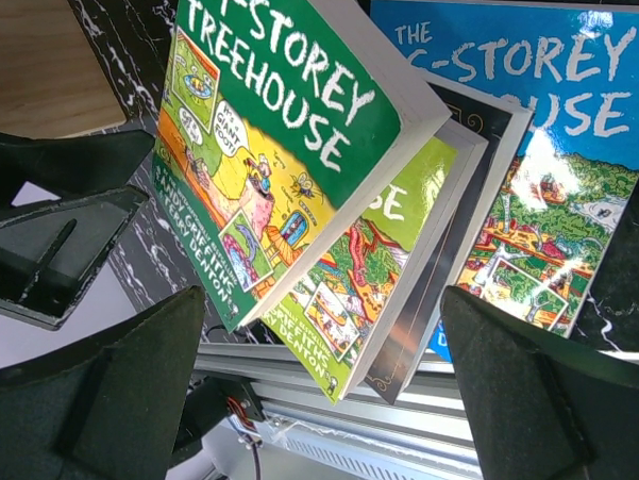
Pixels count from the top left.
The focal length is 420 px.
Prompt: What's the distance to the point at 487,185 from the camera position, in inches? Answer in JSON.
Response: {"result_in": 6.9}

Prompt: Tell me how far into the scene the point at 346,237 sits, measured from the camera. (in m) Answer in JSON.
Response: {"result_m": 0.212}

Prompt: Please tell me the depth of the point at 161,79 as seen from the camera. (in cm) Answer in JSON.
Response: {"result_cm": 38.7}

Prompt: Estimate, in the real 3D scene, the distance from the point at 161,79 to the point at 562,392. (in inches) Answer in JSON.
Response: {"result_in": 16.1}

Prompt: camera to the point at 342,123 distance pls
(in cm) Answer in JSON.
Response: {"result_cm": 14.8}

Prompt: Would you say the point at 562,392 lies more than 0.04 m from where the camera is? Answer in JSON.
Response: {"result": true}

